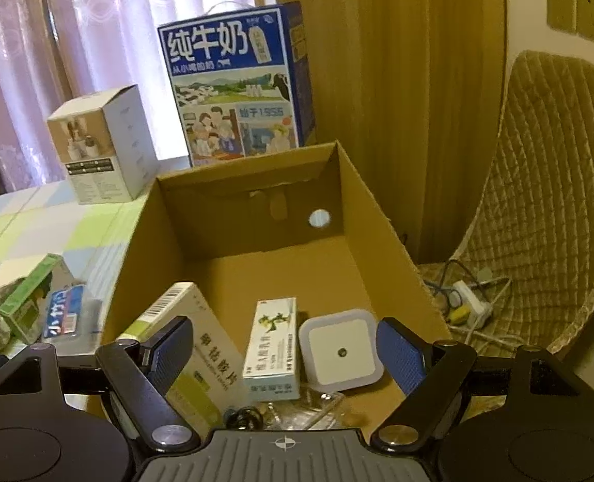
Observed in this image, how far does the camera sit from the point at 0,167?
1.441 metres

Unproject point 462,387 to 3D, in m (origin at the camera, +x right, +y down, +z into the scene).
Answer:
(0.036, 0.032, 0.075)

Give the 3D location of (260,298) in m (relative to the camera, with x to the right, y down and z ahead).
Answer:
(-0.041, 0.064, 0.430)

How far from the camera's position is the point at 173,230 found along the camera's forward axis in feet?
1.475

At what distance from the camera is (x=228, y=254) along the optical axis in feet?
1.602

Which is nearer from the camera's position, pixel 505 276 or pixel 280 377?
pixel 280 377

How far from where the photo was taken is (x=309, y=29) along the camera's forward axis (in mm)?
652

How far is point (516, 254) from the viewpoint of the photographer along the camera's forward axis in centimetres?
71.4

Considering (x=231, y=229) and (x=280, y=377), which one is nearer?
(x=280, y=377)

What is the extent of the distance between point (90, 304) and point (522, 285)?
2.521ft

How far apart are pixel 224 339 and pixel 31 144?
5.547ft

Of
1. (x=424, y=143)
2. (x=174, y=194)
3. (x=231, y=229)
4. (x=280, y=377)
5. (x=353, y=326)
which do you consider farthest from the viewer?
(x=424, y=143)

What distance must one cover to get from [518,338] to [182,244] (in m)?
0.661

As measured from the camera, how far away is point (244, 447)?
0.055m

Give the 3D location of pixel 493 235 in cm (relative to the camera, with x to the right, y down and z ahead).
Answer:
(44.4, -1.1, 79.5)

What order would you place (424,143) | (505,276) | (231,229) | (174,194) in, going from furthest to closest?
(424,143), (505,276), (231,229), (174,194)

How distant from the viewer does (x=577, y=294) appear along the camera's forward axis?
1.711 feet

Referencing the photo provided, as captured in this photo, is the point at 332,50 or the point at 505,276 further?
the point at 505,276

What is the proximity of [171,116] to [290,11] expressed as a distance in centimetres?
114.0

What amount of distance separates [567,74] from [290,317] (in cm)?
60.1

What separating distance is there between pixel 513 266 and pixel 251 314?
598 mm

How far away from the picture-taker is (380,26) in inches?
26.04

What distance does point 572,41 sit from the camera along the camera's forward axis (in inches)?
19.57
